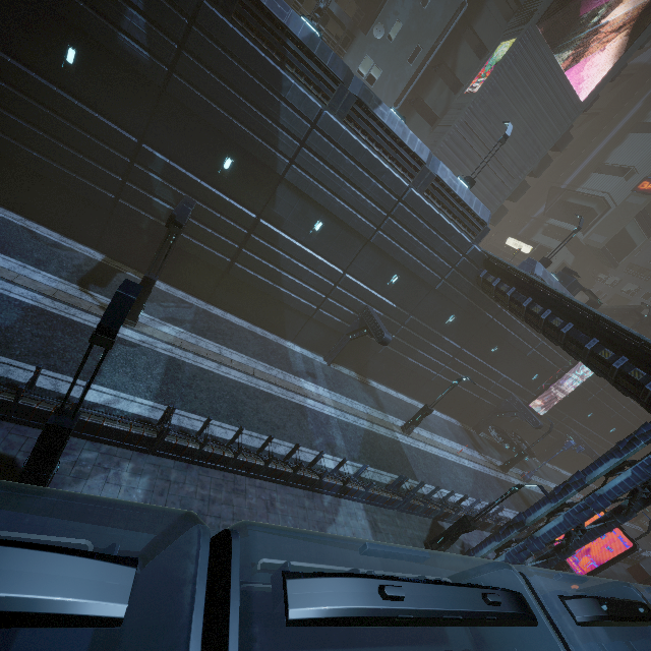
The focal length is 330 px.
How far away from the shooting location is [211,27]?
13023 millimetres

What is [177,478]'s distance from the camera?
393 inches

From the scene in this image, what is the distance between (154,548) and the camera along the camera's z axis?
27.0 ft

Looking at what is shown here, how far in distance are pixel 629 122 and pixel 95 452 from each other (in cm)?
6811

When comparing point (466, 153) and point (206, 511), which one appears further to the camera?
point (466, 153)

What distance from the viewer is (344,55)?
24609mm

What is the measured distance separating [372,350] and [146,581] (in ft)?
64.0

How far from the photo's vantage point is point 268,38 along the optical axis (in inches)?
546

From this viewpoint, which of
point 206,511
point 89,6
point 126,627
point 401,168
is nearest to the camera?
point 126,627

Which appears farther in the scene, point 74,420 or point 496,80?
point 496,80

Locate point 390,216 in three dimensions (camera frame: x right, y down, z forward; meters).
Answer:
(3.73, -6.31, 18.80)

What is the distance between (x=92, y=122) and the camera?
13.8 metres

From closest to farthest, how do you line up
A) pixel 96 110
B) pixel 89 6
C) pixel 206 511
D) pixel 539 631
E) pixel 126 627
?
pixel 126 627, pixel 539 631, pixel 206 511, pixel 89 6, pixel 96 110

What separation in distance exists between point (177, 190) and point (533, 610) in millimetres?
19714

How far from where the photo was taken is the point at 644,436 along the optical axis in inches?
469

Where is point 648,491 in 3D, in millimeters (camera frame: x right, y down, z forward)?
(12123, 6243, 12219)

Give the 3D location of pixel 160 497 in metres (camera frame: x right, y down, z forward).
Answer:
(-4.70, 4.90, 9.25)

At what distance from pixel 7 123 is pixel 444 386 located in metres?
29.9

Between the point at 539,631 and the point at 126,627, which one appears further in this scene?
the point at 539,631

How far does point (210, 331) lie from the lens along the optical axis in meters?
17.2

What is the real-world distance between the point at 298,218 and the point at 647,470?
18045 mm

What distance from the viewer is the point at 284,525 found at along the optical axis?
35.9 feet

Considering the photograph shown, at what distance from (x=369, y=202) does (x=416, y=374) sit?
1432 centimetres
